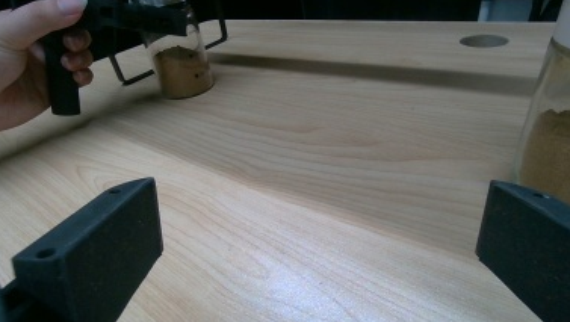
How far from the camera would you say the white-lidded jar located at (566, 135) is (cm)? Somewhere near 15.4 cm.
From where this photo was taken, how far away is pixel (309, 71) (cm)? The camera is 47.3 cm from pixel (309, 71).
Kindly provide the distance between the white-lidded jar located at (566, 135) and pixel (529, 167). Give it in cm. That's roughly 2.7 cm.
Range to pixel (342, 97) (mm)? Pixel (342, 97) sits about 388 mm away.
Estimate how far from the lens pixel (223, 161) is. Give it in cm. Roughly 30.6 cm.
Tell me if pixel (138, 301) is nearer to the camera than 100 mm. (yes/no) no
